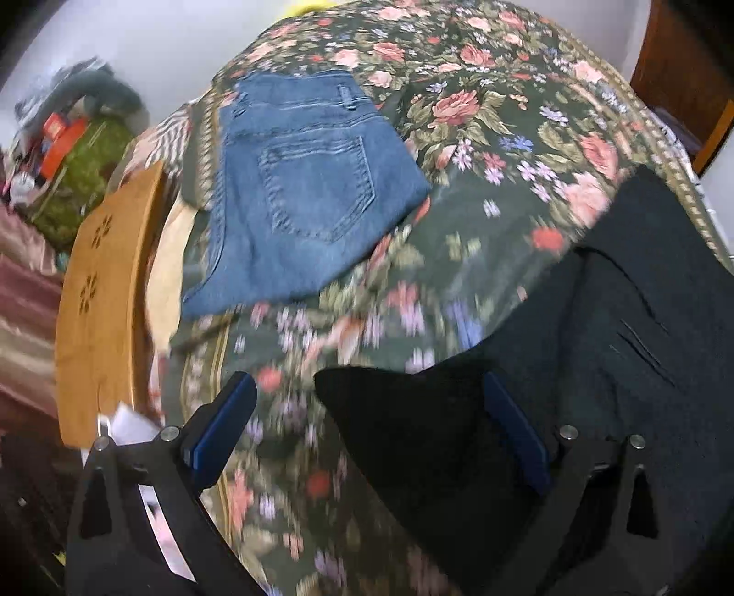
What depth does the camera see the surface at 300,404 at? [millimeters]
around 178 millimeters
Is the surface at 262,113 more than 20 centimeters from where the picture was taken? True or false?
true
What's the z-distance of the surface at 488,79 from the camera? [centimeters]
around 18.3 centimeters
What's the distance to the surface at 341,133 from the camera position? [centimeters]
around 29.5 centimeters
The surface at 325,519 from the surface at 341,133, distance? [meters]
around 0.366 meters
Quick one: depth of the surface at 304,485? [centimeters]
around 15.2 centimeters
